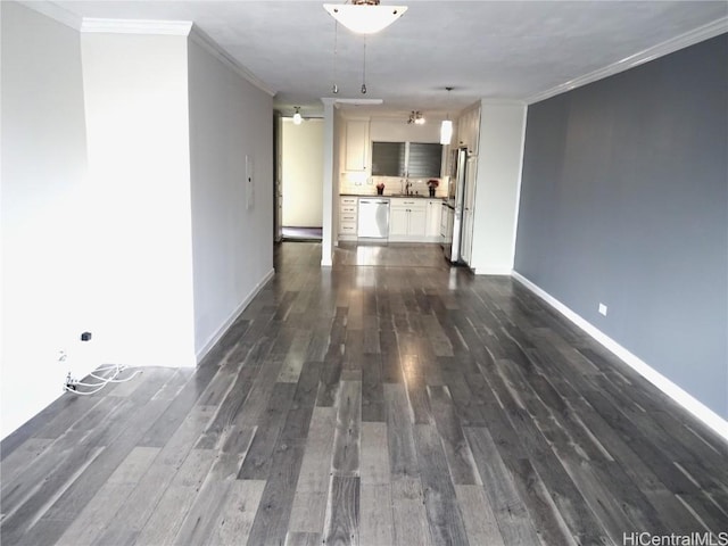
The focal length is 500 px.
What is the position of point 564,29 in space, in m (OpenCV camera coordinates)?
(1.31, -1.59, 3.27)

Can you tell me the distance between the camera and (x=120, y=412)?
3.09 metres

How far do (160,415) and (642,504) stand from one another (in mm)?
2647

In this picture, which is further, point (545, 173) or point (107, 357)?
point (545, 173)

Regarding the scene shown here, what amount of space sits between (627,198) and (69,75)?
4241mm

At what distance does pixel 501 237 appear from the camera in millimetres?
7270

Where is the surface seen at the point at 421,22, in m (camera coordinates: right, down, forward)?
(0.36, -1.57, 3.16)

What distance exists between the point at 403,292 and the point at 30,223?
413 cm

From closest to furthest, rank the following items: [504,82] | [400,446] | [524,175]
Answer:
[400,446], [504,82], [524,175]

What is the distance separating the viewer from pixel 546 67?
4531mm

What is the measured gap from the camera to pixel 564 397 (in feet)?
11.3

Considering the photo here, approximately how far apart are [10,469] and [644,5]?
4113mm

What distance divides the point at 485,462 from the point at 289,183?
987cm

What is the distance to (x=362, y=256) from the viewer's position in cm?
863

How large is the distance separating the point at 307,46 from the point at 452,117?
596cm

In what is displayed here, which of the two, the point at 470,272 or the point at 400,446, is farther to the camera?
the point at 470,272

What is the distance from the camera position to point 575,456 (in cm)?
272

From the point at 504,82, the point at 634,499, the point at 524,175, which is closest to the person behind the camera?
the point at 634,499

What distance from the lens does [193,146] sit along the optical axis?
3.61 meters

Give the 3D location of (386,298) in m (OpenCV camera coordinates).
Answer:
(0.26, 0.30, 5.89)

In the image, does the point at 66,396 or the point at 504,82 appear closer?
the point at 66,396

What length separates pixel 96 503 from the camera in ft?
7.41

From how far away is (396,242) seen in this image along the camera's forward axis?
33.3ft
